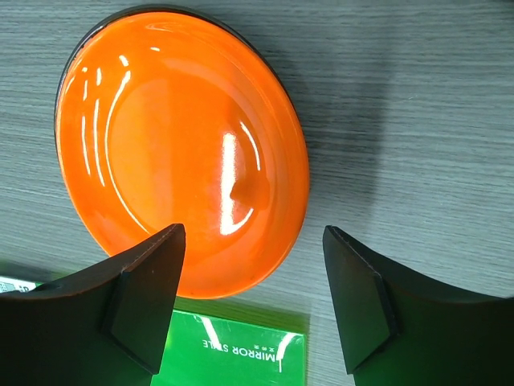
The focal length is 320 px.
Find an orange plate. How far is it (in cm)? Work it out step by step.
Position in the image: (179, 130)
Opposite edges: (62, 79), (302, 220)
Size in the image = √((302 - 62)² + (220 - 79)²) = 278 px
Physical size ≈ 14.6 cm
Distance from the camera = focal length × physical size / size in the image = 320 × 14.6 / 278 = 16.8 cm
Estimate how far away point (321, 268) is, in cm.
19.0
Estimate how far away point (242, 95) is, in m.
0.148
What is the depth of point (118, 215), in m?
0.197
